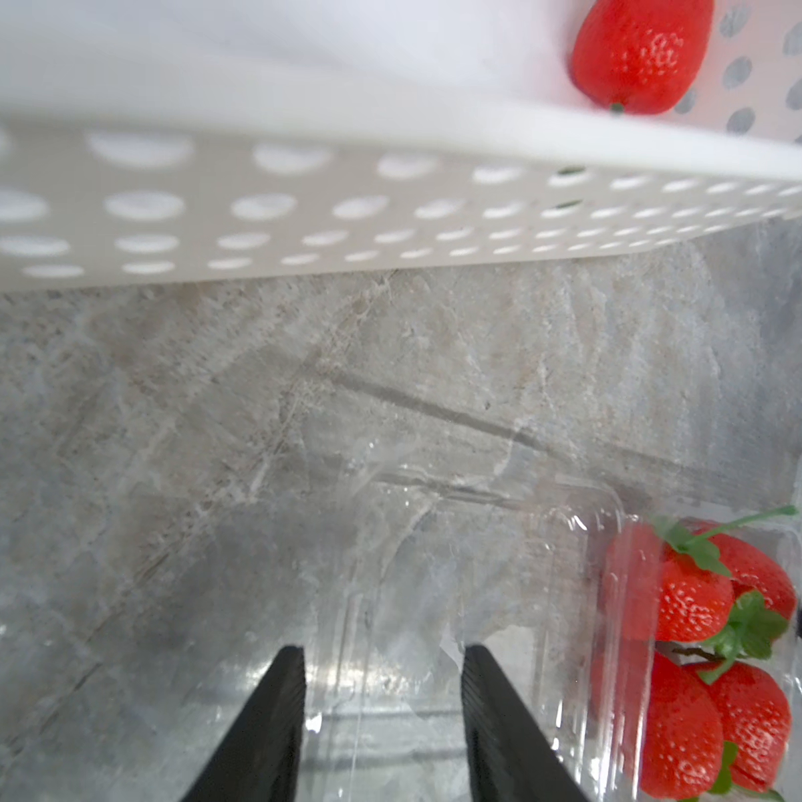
my fingertips and the red strawberry near (643, 40), less than 400 millimeters apart? Write 1 for yes and 0 for no.
1
